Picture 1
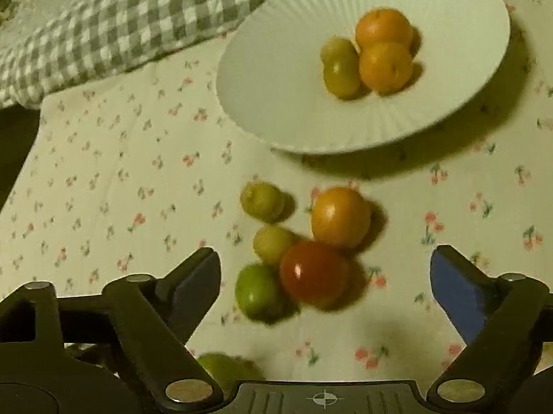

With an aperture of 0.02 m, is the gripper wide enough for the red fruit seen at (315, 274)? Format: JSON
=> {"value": false}
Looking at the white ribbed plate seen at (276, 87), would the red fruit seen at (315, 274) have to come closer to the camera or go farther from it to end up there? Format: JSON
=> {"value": "farther"}
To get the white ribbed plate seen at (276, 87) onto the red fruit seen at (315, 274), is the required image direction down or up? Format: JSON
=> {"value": "down"}
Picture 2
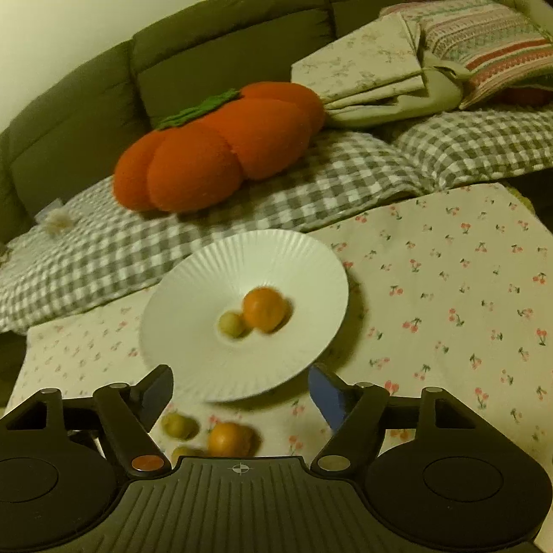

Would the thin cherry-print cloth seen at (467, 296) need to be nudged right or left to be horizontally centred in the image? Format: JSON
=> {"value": "left"}
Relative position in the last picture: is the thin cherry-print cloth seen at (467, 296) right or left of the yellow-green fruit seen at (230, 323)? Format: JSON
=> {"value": "right"}
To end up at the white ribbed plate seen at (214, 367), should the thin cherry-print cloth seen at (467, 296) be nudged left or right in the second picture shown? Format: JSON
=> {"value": "left"}
